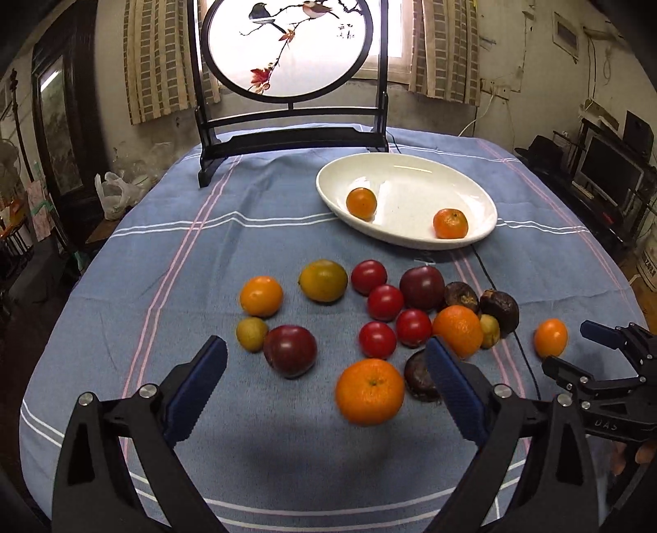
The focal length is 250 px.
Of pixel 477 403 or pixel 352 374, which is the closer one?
pixel 477 403

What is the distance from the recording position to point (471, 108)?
903mm

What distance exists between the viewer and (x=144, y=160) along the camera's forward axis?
3.426 feet

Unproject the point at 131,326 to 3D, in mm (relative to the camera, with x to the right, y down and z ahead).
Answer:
(-200, 59, 199)

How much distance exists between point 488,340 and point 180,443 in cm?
25.9

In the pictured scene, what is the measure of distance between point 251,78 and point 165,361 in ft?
1.488

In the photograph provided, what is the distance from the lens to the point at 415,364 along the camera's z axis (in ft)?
0.544

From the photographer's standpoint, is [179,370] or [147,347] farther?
[147,347]

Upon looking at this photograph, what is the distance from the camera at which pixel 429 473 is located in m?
0.118

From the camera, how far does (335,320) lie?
21.4cm

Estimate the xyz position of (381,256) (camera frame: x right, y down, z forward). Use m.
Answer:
(0.059, -0.014, 0.263)

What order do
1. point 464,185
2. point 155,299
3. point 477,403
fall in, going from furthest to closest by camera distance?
point 464,185 > point 155,299 > point 477,403

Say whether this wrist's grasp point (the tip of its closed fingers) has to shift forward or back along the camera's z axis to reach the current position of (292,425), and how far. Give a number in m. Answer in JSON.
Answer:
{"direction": "forward", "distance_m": 0.020}

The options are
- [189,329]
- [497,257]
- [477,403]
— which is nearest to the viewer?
[477,403]

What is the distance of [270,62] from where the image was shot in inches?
12.85

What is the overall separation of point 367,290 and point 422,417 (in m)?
0.120

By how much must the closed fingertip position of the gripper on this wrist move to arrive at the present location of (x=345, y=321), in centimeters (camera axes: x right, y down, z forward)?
(1.7, 0.9, 8.2)

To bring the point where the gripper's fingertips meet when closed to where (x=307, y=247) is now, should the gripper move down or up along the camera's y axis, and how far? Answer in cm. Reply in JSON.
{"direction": "up", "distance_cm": 5.9}

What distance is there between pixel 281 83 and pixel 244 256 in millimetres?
335

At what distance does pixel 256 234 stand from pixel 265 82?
0.302m

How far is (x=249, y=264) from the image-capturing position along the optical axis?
0.260 m

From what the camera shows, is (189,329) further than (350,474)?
Yes

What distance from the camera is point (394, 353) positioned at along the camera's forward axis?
0.190 m

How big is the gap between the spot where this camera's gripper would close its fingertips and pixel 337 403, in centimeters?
5.3

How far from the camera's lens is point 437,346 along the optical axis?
9.8 centimetres

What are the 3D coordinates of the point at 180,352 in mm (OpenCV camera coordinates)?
(-127, 73, 187)

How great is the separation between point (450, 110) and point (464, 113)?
0.271 feet
